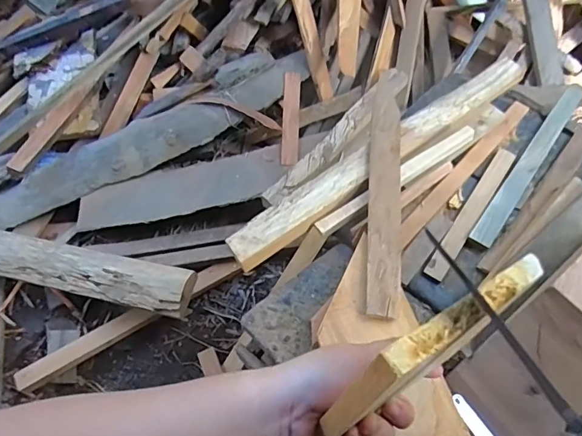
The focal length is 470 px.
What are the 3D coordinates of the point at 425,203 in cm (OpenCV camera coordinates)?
(21.9, -2.4, 76.6)

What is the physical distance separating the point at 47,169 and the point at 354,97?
3.127 feet

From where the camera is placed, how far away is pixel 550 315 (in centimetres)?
55.1

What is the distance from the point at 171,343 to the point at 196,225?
33.7cm

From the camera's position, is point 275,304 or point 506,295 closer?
point 506,295

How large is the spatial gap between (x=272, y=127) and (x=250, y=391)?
116.9 cm

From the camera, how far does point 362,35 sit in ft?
4.954

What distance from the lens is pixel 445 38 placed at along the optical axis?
1506 millimetres

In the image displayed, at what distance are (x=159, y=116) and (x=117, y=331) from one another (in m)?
0.663

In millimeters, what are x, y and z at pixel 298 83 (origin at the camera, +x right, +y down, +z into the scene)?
(23, -406, 1429)

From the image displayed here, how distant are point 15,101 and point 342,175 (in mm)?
1257

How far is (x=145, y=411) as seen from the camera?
1.017ft

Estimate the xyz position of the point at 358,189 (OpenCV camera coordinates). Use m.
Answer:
(0.109, -0.047, 0.765)

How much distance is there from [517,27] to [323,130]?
656mm

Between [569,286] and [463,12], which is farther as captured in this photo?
[463,12]

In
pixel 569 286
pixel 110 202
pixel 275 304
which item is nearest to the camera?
pixel 569 286

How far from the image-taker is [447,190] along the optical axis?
773 mm

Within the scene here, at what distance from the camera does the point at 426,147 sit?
79.2 centimetres

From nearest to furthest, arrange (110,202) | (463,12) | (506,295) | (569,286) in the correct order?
(506,295), (569,286), (110,202), (463,12)

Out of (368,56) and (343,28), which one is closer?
(343,28)

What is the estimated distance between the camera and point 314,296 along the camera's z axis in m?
0.725

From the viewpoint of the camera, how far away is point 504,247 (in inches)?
27.85

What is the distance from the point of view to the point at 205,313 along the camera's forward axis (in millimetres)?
1329
